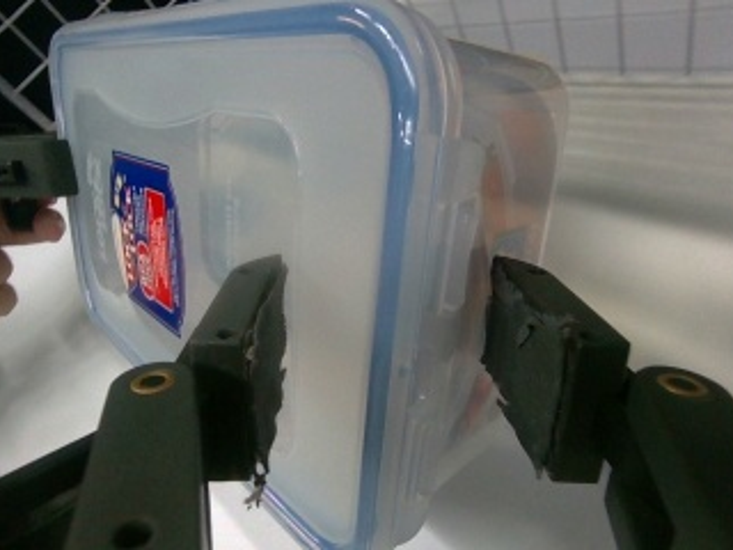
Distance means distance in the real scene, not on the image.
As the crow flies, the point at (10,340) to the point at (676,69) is 0.453 m.
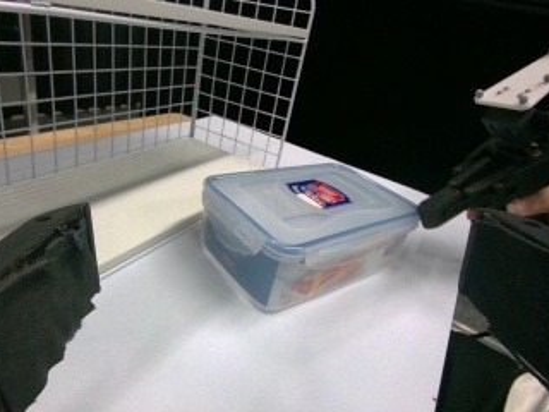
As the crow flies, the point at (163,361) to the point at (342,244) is 0.150 m.
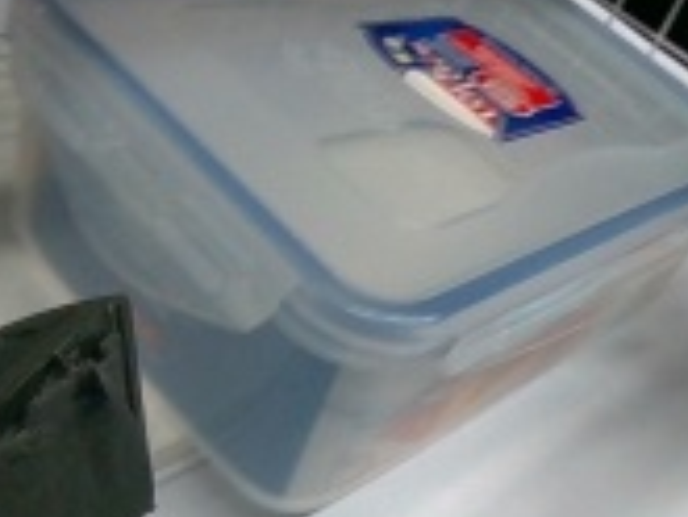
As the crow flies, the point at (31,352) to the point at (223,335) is 0.108 m.
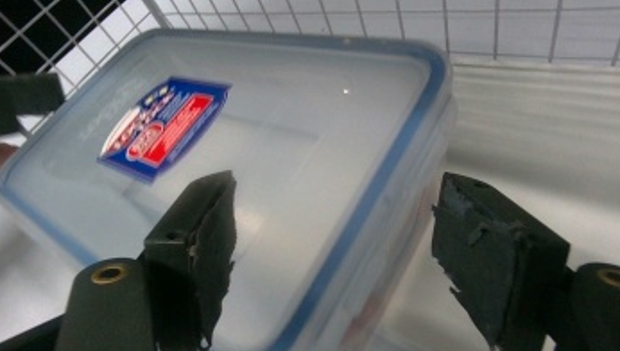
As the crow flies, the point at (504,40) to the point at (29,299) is 0.336 m.
